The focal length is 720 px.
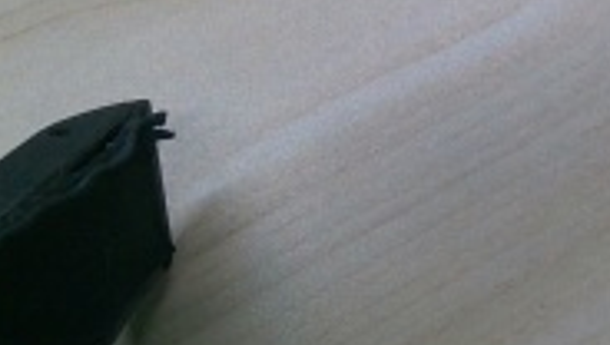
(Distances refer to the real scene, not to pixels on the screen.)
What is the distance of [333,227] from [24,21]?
63mm

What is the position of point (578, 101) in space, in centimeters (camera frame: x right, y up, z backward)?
(4.2, 1.1, -10.5)

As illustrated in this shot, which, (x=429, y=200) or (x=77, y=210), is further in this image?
(x=429, y=200)

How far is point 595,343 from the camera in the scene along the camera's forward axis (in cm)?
9.5

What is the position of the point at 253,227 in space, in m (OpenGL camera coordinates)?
(-0.007, -0.008, -0.109)

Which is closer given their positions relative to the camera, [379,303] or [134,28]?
[379,303]

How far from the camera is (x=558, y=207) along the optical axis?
10.1 cm

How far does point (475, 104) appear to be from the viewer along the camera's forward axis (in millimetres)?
108

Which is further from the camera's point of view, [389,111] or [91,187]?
[389,111]

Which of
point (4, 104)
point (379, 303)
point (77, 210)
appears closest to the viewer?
point (77, 210)

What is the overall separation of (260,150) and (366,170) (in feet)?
0.054

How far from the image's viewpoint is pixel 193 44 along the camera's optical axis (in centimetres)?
12.0

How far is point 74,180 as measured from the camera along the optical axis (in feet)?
0.250

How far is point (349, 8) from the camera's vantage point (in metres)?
0.118

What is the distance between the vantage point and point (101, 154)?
0.082m

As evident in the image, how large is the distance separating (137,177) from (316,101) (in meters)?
0.037

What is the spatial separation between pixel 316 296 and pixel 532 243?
1.23 inches

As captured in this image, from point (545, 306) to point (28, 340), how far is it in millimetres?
63

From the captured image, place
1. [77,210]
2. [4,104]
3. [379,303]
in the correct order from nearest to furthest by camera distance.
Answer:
[77,210], [379,303], [4,104]

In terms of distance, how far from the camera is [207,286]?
0.108m

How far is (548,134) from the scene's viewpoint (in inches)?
4.12

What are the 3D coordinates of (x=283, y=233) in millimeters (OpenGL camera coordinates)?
(-3, -9, -108)
